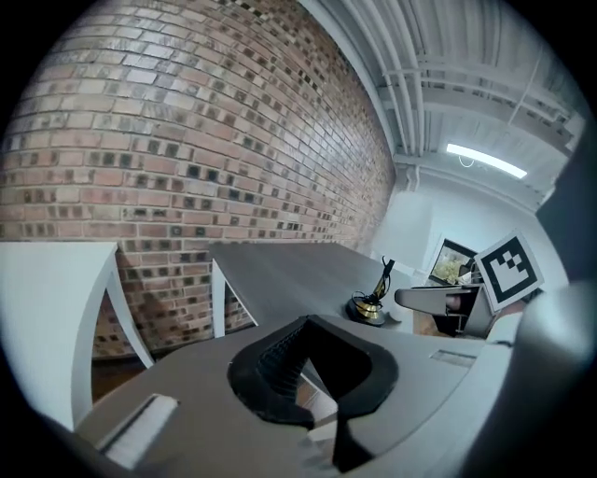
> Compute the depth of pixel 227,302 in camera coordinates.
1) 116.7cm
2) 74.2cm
2
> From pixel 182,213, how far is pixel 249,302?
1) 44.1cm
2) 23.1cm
1
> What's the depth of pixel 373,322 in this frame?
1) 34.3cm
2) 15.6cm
1
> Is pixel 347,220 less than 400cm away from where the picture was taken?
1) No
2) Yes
2
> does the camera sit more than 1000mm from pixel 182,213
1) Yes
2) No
2
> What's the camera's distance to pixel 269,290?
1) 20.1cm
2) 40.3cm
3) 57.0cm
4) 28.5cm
2
